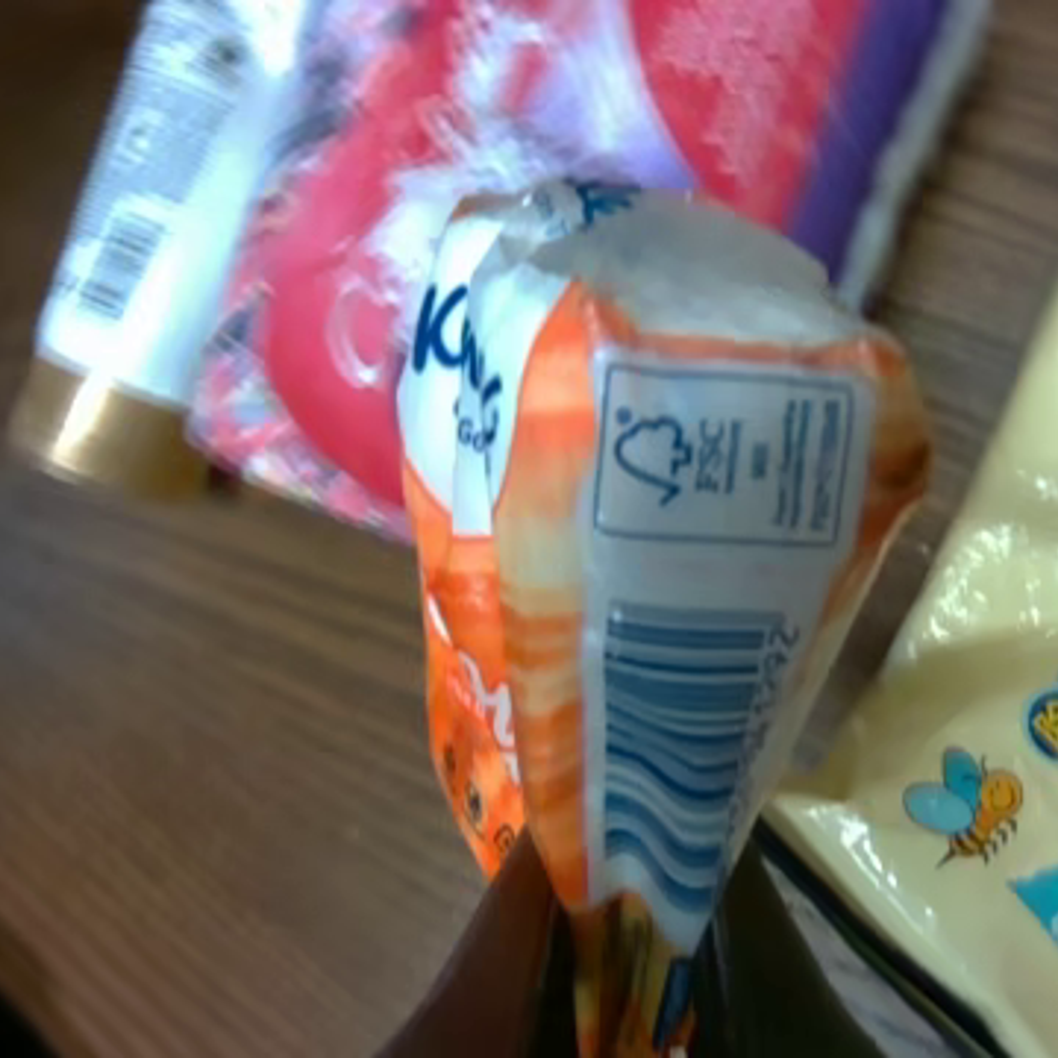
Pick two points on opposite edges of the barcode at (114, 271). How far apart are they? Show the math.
True size ≈ 2.6 cm
Edge pixels: (95, 310), (142, 216)
Apparent size = √((142 - 95)² + (310 - 216)²) = 105 px
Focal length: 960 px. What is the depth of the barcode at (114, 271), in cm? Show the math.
Depth = focal length · true size / apparent size = 960 · 2.6 / 105 = 23.8 cm
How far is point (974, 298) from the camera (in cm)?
18.9
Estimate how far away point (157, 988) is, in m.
0.279
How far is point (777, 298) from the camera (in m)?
0.070
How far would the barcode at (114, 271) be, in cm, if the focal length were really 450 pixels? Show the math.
Depth = focal length · true size / apparent size = 450 · 2.6 / 105 = 11.1 cm
